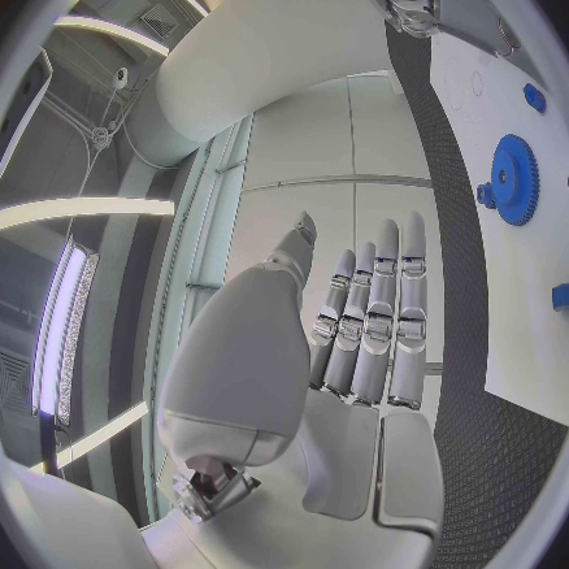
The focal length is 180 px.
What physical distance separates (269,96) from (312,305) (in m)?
1.365

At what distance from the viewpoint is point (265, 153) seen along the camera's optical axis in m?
1.341

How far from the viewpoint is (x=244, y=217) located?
1310 mm

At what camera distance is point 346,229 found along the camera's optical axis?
0.977 meters

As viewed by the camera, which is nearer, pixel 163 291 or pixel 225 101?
pixel 225 101

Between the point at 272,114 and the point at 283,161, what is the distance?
1.897ft

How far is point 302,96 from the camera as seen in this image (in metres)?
1.307

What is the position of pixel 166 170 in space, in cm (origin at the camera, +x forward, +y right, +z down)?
(169.6, -141.5, -109.9)

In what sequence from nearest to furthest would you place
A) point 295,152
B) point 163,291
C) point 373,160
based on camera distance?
point 373,160 → point 295,152 → point 163,291

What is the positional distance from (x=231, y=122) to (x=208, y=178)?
76.9cm

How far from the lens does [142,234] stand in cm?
153.5

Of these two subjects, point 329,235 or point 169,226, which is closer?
point 329,235

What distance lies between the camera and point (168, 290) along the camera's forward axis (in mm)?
1583

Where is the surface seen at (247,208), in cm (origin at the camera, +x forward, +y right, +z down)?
(131.4, -28.8, -47.4)

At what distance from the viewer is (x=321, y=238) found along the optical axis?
40.41 inches

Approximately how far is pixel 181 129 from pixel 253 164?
0.746 m

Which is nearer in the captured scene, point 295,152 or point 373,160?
point 373,160

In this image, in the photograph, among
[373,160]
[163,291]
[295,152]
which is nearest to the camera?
[373,160]

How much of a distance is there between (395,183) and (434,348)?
2.608ft

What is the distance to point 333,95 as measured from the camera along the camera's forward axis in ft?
3.858

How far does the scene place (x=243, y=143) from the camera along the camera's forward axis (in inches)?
73.26

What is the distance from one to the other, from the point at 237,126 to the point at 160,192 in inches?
48.86

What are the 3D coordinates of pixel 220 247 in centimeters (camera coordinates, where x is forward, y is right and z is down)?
(172.2, -65.5, -30.3)
